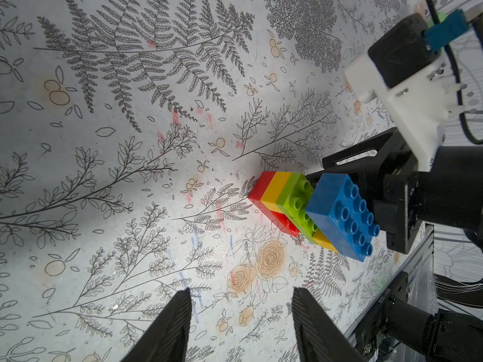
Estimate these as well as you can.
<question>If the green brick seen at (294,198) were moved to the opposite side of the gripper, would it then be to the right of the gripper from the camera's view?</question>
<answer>no</answer>
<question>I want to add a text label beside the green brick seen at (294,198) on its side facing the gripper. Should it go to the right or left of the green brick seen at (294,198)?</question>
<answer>left</answer>
